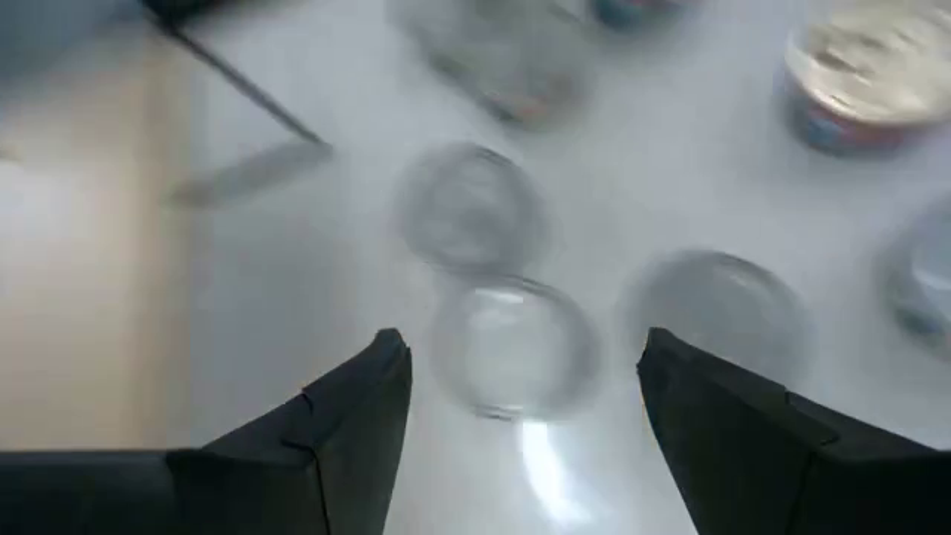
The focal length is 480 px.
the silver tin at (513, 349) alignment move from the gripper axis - right by 1 cm; down by 8 cm
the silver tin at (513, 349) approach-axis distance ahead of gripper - 15 cm
